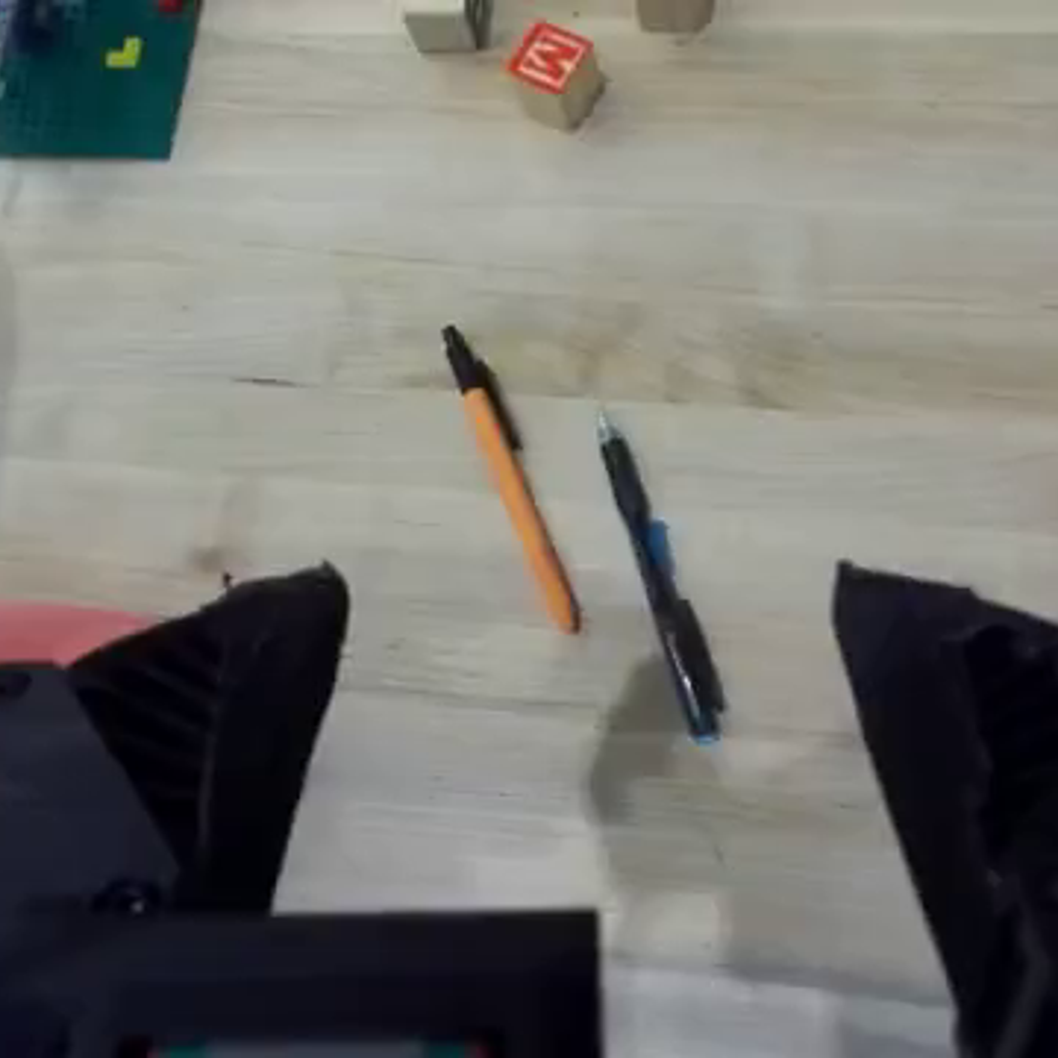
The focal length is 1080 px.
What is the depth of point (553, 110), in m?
0.48
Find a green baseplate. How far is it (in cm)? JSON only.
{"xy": [77, 107], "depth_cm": 54.0}
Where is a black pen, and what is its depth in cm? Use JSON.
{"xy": [677, 627], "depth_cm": 43.0}
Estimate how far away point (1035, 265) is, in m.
0.45
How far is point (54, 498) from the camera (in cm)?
49.5
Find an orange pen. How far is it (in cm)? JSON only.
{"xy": [489, 415], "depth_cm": 46.1}
